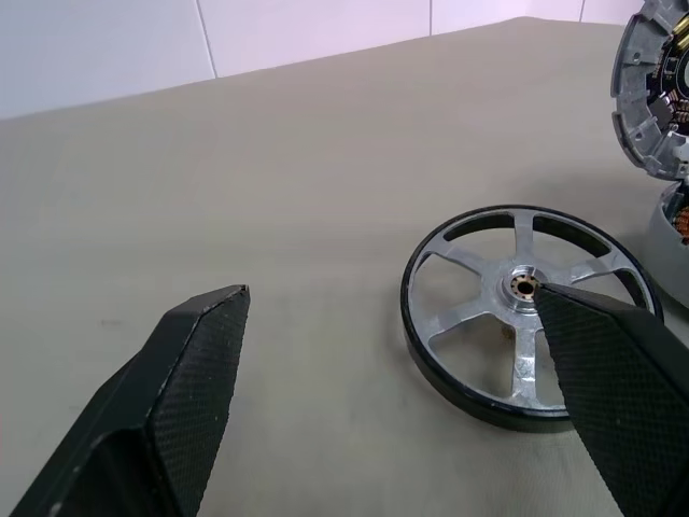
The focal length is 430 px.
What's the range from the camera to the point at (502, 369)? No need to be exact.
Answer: about 15 cm
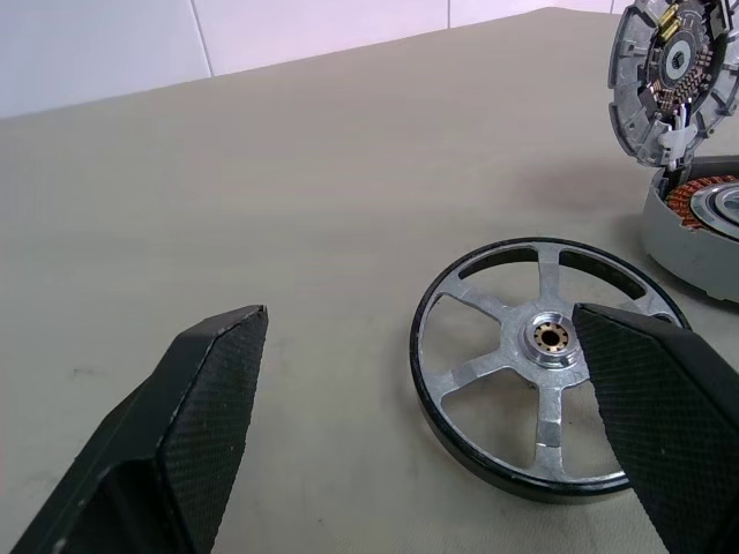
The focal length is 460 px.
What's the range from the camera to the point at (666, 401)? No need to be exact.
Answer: about 7 cm
